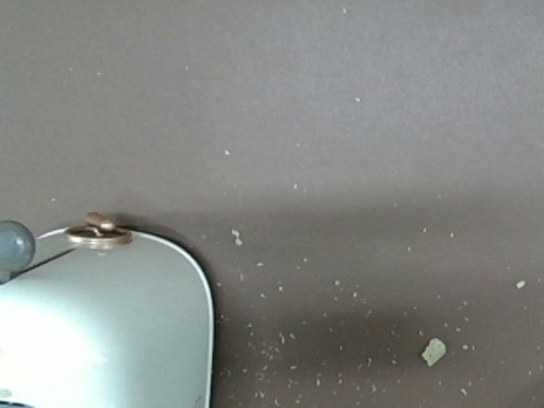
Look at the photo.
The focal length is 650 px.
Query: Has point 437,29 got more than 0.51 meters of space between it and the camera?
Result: No.
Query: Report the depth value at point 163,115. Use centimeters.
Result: Its depth is about 44.1 centimeters.
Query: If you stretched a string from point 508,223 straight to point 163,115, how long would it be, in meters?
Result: ~0.241 meters
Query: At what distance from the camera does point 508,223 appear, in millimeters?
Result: Approximately 413 millimeters.
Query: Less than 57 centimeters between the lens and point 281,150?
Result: Yes.
